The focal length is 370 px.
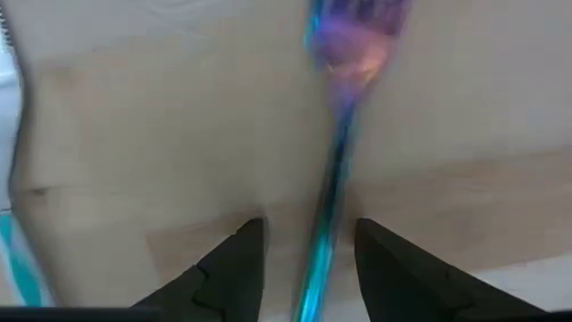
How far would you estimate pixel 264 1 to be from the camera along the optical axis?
0.292ft

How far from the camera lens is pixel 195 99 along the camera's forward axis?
0.094 metres

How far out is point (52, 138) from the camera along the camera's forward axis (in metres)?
0.094

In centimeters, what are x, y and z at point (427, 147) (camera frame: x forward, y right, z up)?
(10.2, 3.9, 0.4)

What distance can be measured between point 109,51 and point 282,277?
7.8cm

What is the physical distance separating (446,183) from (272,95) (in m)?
0.055

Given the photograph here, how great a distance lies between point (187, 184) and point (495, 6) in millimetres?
91

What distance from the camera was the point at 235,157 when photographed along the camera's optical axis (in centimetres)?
9.9

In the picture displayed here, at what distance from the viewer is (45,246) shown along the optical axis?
10.1 cm

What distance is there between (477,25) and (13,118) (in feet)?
0.395

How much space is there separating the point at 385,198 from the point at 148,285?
7.4 cm

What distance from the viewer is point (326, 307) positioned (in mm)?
113

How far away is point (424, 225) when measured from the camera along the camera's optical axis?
0.108 m

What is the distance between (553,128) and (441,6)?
47mm

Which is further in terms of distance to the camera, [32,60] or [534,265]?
[534,265]

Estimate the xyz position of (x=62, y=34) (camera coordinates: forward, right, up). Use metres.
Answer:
(0.087, -0.054, 0.031)

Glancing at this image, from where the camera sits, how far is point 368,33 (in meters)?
0.092

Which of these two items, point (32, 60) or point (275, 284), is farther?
point (275, 284)

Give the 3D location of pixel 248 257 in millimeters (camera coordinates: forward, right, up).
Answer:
(78, -8, -21)

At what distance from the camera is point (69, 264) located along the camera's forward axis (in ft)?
0.339
